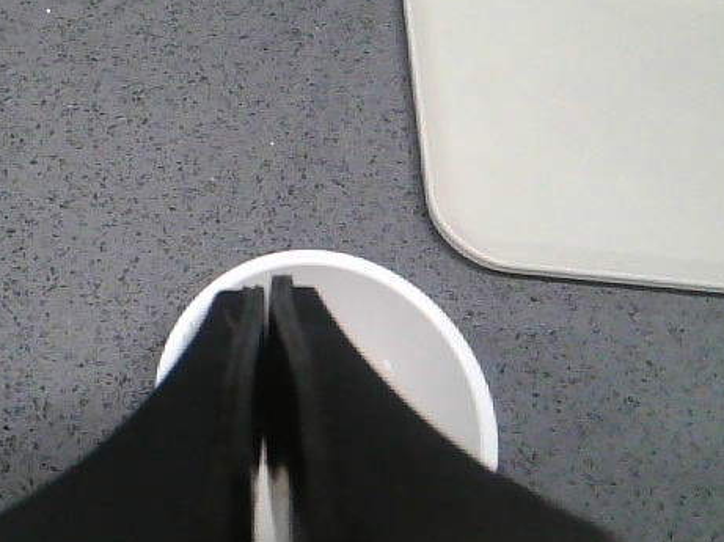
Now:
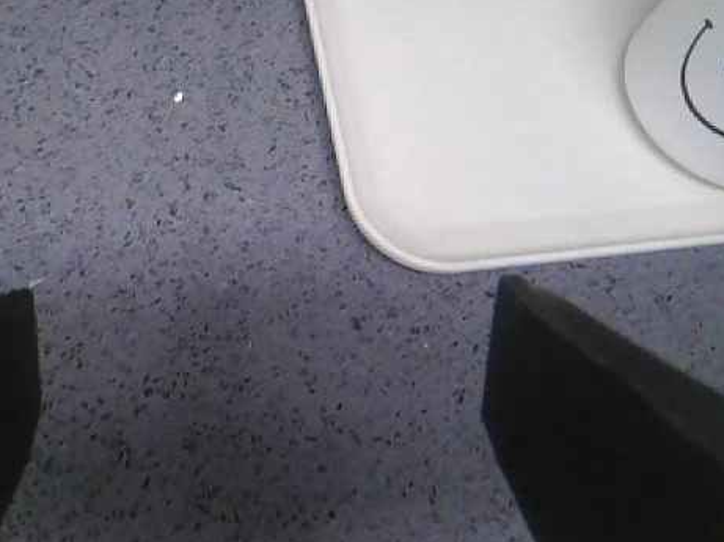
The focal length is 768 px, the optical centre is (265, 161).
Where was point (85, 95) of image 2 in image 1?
[235, 99]
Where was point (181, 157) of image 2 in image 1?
[301, 155]
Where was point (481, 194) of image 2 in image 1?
[534, 224]
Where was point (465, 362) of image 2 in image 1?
[509, 344]
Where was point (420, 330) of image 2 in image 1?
[474, 314]
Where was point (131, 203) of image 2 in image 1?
[260, 180]
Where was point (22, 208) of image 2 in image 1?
[180, 168]
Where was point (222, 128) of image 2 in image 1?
[335, 140]
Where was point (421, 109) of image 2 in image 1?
[493, 155]
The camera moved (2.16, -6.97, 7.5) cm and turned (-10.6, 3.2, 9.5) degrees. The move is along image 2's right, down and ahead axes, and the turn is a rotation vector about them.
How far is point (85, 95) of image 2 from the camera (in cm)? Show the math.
Same point in image 1: (235, 99)
Lens distortion: small
Corrected for the turn = (235, 99) rotated by (10.6, -3.2, -9.5) degrees = (168, -38)
Parallax in y = -38 - 95 = -133 px
Pixels from centre = -38 - 161 = -199 px
Depth = (focal length * move down - pixels from centre * move ahead) / parallax = (768 * (-6.97) - (-199) * 7.5) / (-133) = (-5352.96 - (-1492.5)) / (-133) = -3860.46 / (-133) = 29.0 cm
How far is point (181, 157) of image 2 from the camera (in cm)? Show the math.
Same point in image 1: (301, 155)
Lens distortion: small
Corrected for the turn = (301, 155) rotated by (10.6, -3.2, -9.5) degrees = (245, 9)
Parallax in y = 9 - 157 = -148 px
Pixels from centre = 9 - 161 = -152 px
Depth = (focal length * move down - pixels from centre * move ahead) / parallax = (768 * (-6.97) - (-152) * 7.5) / (-148) = (-5352.96 - (-1140)) / (-148) = -4212.96 / (-148) = 28.5 cm
